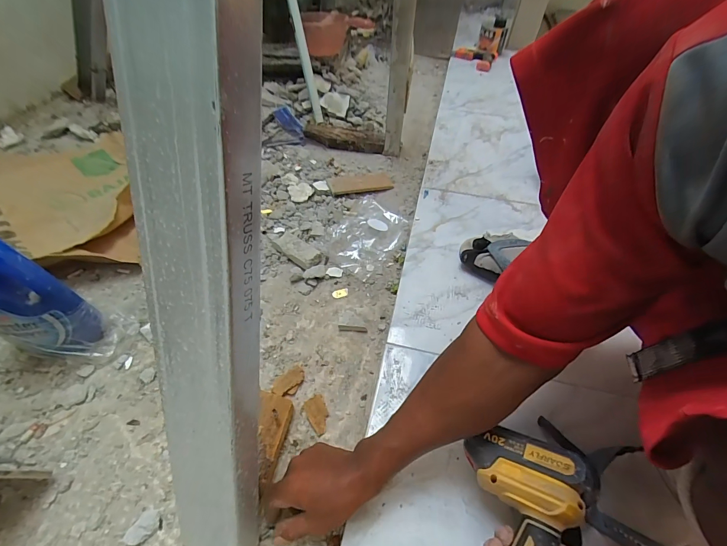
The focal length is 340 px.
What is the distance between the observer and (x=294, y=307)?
23.00 inches

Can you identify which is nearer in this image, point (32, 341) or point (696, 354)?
point (696, 354)

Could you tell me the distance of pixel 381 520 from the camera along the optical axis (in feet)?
1.254

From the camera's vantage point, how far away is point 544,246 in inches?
10.72

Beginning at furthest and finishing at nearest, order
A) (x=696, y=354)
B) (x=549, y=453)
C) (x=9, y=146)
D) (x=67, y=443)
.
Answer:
(x=9, y=146), (x=67, y=443), (x=549, y=453), (x=696, y=354)

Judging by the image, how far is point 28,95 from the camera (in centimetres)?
97.9

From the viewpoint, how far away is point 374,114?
936 millimetres

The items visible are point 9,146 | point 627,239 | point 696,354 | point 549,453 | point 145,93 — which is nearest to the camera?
point 145,93

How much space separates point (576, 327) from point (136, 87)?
0.323 m

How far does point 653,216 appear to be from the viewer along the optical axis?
0.198 m

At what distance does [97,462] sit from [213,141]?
47.6cm

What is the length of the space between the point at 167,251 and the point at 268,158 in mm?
676

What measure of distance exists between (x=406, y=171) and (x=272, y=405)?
0.609 metres

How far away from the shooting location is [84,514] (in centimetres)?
39.2

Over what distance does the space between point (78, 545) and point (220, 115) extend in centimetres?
49.5

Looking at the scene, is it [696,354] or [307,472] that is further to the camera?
[307,472]

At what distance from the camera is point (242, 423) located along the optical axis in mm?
271

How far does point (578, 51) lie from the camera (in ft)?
0.801

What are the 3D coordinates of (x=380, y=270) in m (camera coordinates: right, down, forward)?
(0.030, -0.004, 0.627)

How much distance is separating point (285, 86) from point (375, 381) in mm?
907

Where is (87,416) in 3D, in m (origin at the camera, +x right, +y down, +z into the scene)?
(-0.380, 0.197, 0.464)

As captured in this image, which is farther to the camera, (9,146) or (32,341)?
(9,146)

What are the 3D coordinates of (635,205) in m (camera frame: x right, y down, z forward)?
(0.159, -0.039, 0.197)
